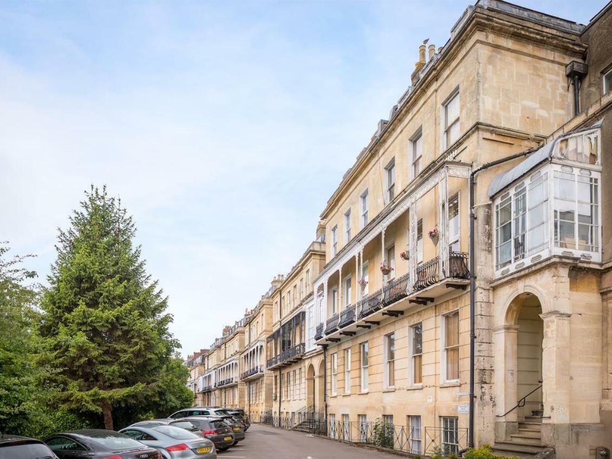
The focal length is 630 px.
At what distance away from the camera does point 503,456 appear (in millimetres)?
15200

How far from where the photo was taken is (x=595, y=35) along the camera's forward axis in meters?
19.7

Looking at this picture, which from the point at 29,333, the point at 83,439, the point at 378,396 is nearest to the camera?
the point at 83,439

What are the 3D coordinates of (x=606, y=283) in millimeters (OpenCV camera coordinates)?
(7275, 1304, 15151)

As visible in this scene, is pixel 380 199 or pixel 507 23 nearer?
pixel 507 23

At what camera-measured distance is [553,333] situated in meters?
14.7

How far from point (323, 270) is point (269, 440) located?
29.8 feet

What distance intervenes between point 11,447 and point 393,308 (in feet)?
45.3

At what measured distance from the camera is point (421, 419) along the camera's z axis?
20591 mm

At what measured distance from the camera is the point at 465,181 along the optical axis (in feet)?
62.4

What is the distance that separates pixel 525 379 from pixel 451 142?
25.6 ft

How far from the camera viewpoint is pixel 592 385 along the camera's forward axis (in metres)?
14.8

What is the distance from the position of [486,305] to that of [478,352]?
133 cm

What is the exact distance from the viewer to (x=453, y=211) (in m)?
20.1

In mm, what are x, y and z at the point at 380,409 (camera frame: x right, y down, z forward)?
(2903, 7041, 24628)

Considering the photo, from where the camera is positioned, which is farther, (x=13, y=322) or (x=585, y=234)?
(x=13, y=322)

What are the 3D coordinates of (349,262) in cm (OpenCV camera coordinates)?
(210, 158, 3029)

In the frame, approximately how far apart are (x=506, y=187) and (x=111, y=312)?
16980mm

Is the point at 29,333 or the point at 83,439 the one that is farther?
the point at 29,333

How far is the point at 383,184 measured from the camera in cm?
2668

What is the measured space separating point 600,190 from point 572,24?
7.65 metres

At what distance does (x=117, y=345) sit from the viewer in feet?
87.8

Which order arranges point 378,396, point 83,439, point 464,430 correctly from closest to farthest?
point 83,439 → point 464,430 → point 378,396
